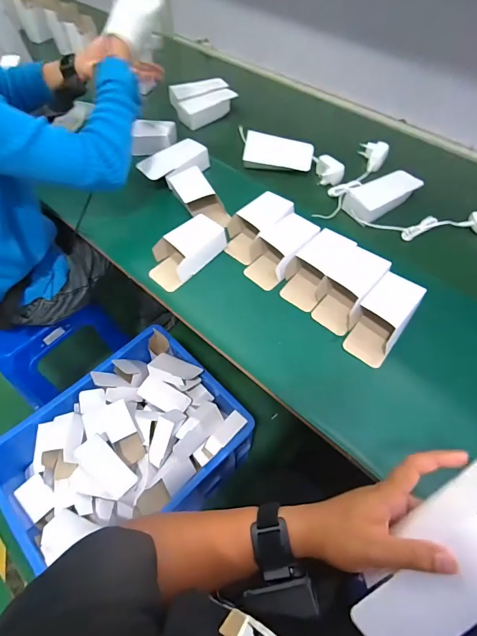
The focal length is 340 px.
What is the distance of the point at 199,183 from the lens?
2.267 ft

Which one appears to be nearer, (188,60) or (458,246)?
(458,246)

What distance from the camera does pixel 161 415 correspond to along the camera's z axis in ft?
2.79

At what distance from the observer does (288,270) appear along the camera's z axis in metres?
0.59

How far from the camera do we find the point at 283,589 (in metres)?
0.32

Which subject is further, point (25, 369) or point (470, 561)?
point (25, 369)

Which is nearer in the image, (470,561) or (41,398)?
(470,561)

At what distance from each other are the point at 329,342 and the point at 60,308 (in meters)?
0.65

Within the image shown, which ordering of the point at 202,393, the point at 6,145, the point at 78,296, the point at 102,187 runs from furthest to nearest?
the point at 202,393, the point at 78,296, the point at 102,187, the point at 6,145

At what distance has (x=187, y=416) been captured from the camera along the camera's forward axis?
871 mm

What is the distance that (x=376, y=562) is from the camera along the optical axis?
290 millimetres

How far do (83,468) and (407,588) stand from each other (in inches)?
27.35

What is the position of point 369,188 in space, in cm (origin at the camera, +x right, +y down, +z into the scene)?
(26.5, -26.3, 69.9)

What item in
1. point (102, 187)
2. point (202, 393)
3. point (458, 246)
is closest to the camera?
point (102, 187)

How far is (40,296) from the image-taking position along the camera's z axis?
0.78 m

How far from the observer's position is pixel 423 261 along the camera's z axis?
69.9cm

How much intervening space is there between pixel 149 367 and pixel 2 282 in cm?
38.6

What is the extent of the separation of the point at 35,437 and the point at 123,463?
0.921 feet

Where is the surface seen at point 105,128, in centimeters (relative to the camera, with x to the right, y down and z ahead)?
(-21.9, -31.2, 56.8)

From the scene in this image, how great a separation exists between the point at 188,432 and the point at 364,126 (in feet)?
2.93

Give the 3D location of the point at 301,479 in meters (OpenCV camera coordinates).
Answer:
(0.163, 0.420, 0.900)

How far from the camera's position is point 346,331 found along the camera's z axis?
55.1 centimetres

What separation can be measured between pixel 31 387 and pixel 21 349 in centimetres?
14.2
